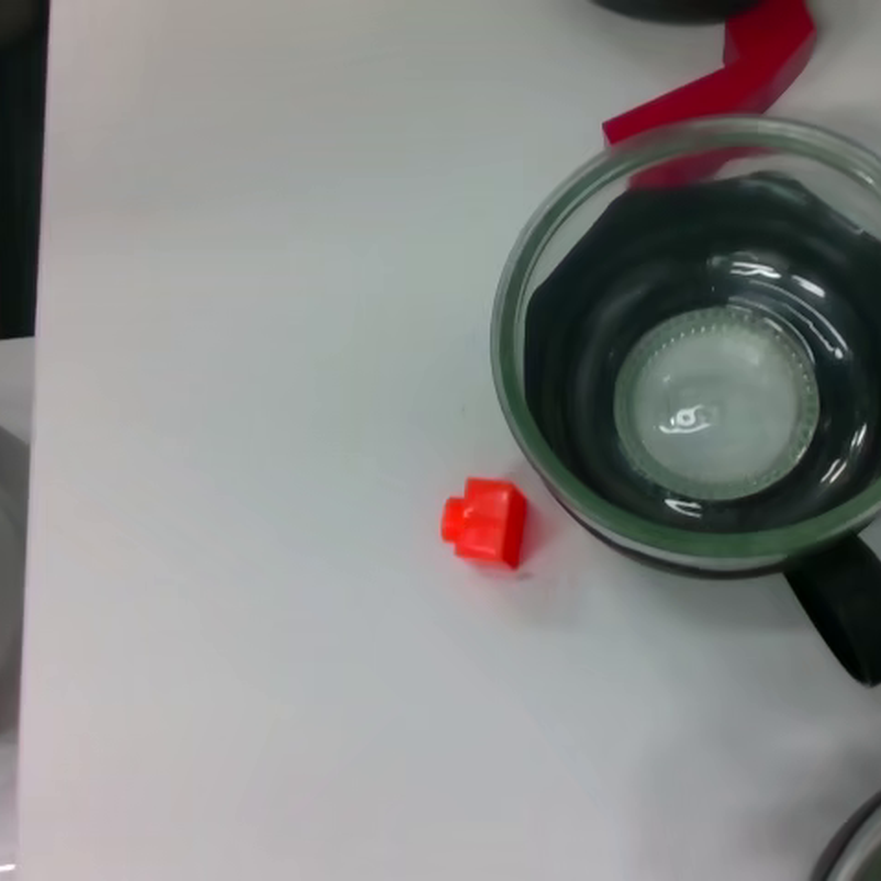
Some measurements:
I'm curious how wide the small red block at (483, 522) is.
Approximately 1.6 cm.

